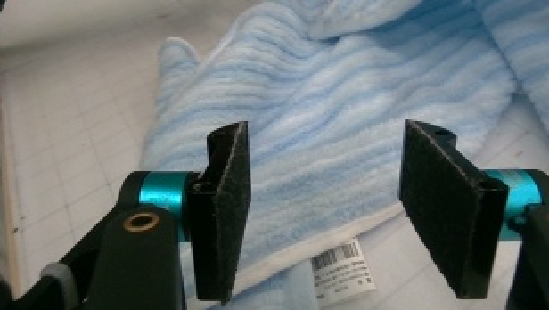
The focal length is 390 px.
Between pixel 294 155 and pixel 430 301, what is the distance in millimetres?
94

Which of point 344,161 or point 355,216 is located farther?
point 344,161

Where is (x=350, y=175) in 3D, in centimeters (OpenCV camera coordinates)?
(3.7, 1.0, 19.0)

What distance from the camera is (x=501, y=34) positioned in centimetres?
20.1

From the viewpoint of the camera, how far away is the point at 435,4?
24.0 centimetres

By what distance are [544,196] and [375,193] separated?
108 millimetres

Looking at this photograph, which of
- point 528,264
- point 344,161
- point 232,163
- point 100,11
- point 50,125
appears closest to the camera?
point 528,264

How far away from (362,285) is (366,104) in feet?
0.345

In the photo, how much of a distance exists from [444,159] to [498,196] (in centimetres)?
1.5

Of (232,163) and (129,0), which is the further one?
(129,0)

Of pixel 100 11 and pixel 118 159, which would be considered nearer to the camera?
pixel 118 159

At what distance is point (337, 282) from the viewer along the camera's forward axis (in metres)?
0.155

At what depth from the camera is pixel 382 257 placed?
15.8cm

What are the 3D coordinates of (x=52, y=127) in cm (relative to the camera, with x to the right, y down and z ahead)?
(-15.0, -1.9, 26.5)

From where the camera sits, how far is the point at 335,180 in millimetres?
189

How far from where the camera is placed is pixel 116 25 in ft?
1.176

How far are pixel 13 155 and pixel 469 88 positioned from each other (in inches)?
10.97

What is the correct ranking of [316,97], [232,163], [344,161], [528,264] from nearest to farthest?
[528,264], [232,163], [344,161], [316,97]

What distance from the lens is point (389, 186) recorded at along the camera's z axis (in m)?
0.180

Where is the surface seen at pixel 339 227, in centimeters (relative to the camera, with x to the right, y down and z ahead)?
(2.9, 3.2, 17.1)

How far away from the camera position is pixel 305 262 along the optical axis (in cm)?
16.2

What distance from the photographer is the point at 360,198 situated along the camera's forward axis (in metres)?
0.179

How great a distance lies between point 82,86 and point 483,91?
273mm
